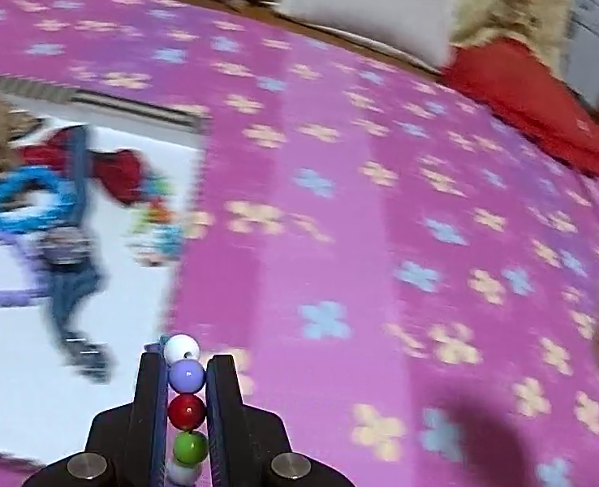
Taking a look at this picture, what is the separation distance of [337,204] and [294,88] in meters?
0.231

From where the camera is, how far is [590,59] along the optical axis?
1.295 m

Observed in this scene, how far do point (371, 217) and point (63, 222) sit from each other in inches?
10.85

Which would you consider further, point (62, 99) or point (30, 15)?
point (30, 15)

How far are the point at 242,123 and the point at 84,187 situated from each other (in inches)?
8.42

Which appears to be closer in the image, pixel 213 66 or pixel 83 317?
pixel 83 317

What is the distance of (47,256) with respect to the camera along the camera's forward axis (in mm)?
290

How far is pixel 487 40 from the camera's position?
3.660 ft

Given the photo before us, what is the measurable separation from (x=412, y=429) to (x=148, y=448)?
27.1cm

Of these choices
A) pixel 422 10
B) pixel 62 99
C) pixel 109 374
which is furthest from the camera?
pixel 422 10

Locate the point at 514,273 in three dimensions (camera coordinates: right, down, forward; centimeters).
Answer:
(23.1, 2.9, 49.8)

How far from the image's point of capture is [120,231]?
0.342 metres

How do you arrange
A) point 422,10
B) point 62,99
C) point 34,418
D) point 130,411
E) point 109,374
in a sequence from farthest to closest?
point 422,10, point 62,99, point 109,374, point 34,418, point 130,411

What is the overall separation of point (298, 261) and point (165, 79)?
28.8 centimetres

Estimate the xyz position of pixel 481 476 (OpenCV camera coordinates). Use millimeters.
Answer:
(134, 156, 305)

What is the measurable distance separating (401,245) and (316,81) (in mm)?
317

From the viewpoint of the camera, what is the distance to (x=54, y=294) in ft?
0.901

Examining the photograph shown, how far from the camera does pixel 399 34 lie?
99.5 cm

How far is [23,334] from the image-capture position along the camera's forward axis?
0.836 feet

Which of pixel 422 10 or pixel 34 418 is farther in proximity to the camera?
pixel 422 10

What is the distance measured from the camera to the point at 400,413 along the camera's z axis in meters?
0.319

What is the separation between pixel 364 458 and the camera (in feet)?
0.935

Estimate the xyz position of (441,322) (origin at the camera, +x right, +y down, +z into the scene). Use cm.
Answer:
(11.9, 6.3, 40.0)
